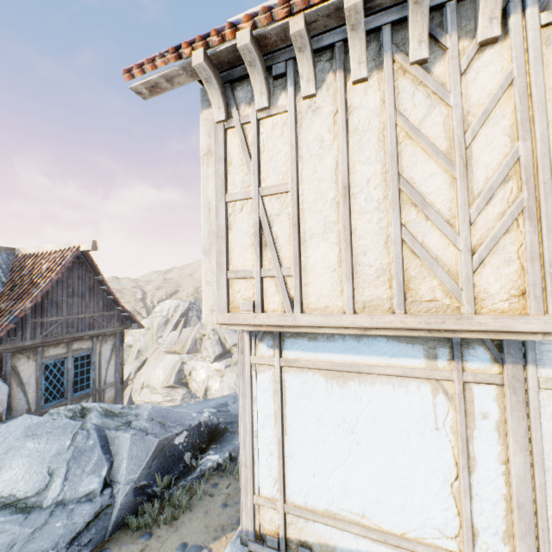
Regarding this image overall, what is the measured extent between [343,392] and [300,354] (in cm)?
67

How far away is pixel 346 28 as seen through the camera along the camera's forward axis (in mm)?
2758

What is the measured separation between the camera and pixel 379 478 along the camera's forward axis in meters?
3.08

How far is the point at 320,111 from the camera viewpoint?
288cm

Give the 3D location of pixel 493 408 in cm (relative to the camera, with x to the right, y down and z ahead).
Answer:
(213, 130, 271)

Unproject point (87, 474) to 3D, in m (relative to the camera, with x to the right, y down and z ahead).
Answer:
(-3.75, 3.96, 5.49)

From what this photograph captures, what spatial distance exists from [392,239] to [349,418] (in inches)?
83.7

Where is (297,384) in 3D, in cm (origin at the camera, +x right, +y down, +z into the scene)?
(28, 136, 348)

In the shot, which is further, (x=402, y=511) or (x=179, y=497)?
(x=179, y=497)

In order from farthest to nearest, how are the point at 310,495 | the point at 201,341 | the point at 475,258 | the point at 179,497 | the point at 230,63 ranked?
the point at 201,341
the point at 179,497
the point at 310,495
the point at 230,63
the point at 475,258

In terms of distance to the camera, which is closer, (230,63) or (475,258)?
(475,258)

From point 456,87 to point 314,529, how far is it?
4901mm

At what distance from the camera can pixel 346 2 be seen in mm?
2379

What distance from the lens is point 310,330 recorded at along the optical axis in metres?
2.90

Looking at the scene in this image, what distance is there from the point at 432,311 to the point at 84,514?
672 cm

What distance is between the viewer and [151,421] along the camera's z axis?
6.60m

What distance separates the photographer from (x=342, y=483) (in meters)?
3.22

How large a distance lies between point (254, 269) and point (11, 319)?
25.3 ft

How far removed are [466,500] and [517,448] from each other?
2.40 feet

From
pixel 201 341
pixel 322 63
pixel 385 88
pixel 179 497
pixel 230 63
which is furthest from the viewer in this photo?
pixel 201 341

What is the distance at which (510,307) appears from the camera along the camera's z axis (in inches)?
87.2

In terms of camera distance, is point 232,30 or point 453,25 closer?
point 453,25

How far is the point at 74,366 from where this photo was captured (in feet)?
29.3
